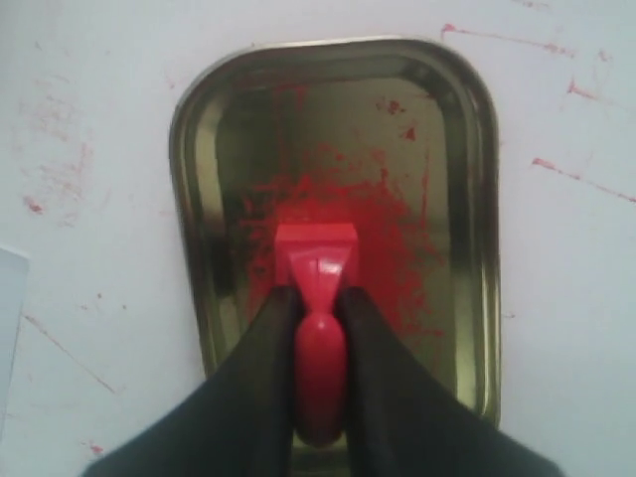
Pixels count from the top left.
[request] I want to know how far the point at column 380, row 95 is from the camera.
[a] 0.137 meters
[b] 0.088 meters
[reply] a
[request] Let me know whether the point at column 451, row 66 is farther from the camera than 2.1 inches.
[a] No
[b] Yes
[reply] b
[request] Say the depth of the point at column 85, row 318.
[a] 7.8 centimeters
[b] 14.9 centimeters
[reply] b
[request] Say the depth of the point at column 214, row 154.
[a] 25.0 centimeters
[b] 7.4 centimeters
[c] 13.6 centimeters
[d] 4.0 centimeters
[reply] c
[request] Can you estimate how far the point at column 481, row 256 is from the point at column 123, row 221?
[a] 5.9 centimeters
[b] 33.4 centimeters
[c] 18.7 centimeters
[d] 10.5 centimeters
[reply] d
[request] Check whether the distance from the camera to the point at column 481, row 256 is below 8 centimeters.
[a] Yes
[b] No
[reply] b
